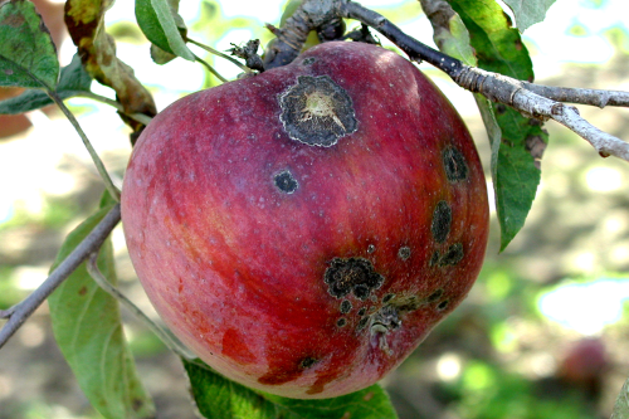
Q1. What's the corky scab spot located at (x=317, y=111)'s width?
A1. around 16 mm

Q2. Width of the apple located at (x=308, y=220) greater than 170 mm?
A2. no

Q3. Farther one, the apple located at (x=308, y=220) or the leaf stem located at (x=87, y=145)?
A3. the leaf stem

